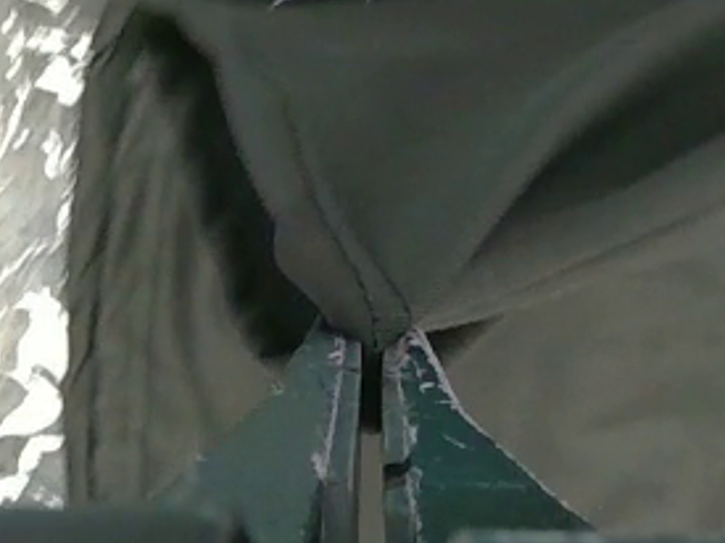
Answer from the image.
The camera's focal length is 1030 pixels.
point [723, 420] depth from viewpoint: 0.364 meters
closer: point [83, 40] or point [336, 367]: point [336, 367]
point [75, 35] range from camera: 0.267 meters
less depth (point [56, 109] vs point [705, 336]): point [56, 109]
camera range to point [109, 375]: 0.305 meters
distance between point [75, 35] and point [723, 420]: 0.252 meters
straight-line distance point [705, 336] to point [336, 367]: 0.252 meters
